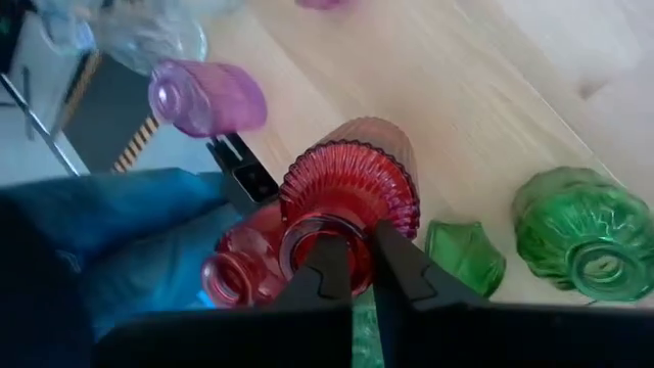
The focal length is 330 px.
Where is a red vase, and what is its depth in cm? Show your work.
Pixel: (348, 188)
Opposite edges: (281, 204), (418, 206)
Size in the image = sqrt((418 - 281)**2 + (206 - 204)**2) = 137 px
True size ~ 5.2 cm
Depth = focal length * true size / size in the image = 330 * 5.2 / 137 = 12.5 cm
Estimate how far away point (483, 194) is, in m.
0.23
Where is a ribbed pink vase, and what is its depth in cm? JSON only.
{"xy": [205, 96], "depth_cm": 23.1}
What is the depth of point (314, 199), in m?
0.12
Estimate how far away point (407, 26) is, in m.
0.23
